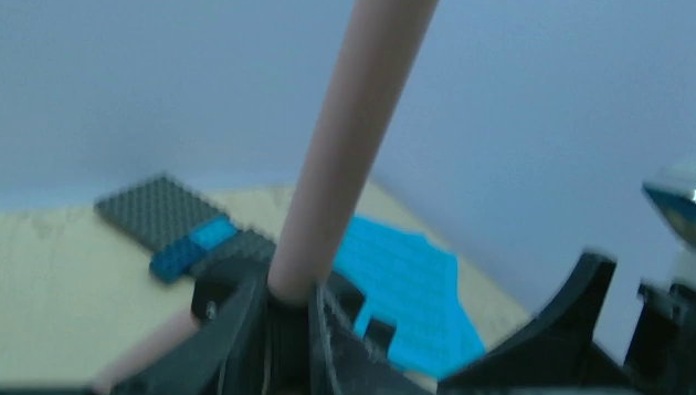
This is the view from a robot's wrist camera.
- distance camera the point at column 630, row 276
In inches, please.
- 25.6 inches.
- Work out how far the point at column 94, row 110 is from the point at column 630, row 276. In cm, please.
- 73.2 centimeters.
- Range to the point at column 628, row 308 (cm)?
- 65.5 centimeters.
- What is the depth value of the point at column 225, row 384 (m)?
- 0.073 meters.
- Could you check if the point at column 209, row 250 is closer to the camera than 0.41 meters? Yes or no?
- No.
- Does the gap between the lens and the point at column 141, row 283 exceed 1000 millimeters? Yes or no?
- No.
